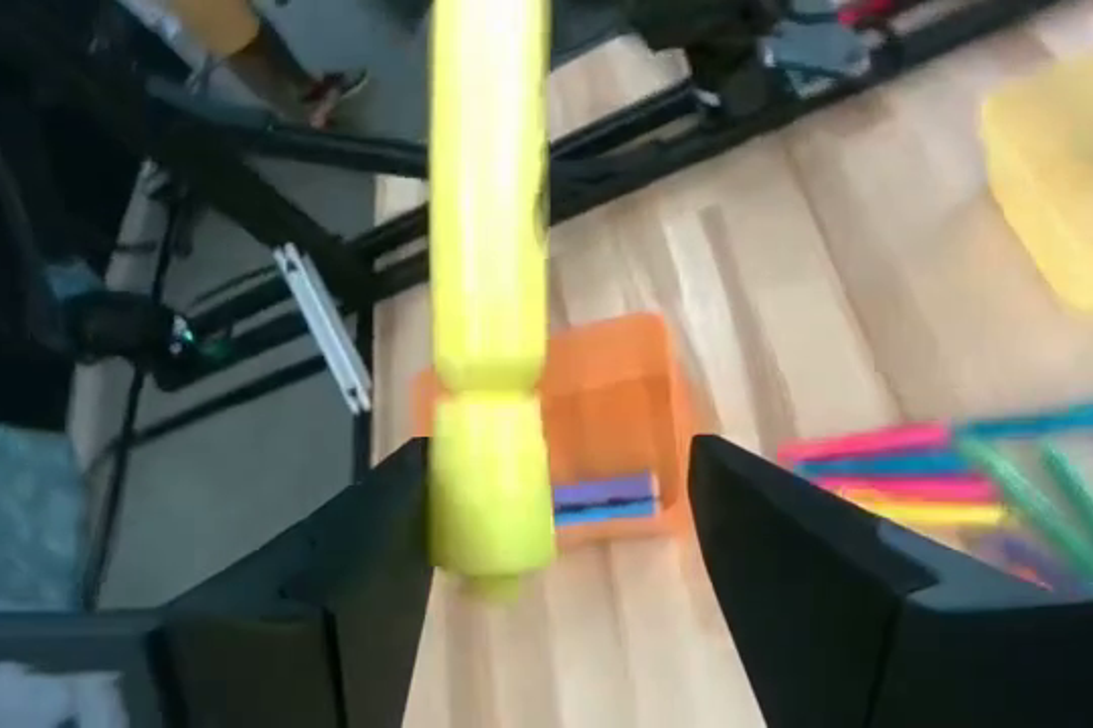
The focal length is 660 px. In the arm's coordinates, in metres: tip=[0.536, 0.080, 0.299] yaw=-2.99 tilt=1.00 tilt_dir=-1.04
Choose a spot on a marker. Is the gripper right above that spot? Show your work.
Marker: pixel (488, 304)
Spot straight below the gripper: (576, 470)
Error right in the picture: about 0.000 m
Error up in the picture: about 0.015 m
Picture right, in the arm's axes = (cos(yaw), sin(yaw)) = (cos(-2.99), sin(-2.99)) = (-0.989, -0.151)
Picture up, in the arm's axes = (-sin(yaw), cos(yaw)) = (0.151, -0.989)
Move = error right * picture right + error up * picture up = 0.000 * (-0.989, -0.151) + 0.015 * (0.151, -0.989) = (0.002, -0.015) m
Target = tip + move = (0.536, 0.080) + (0.002, -0.015) = (0.538, 0.065) m
Distance to move = sqrt(0.002^2 + (-0.015)^2) = 0.015 m
Lined up (within 0.02 m)? 0.015 < 0.02, so yes
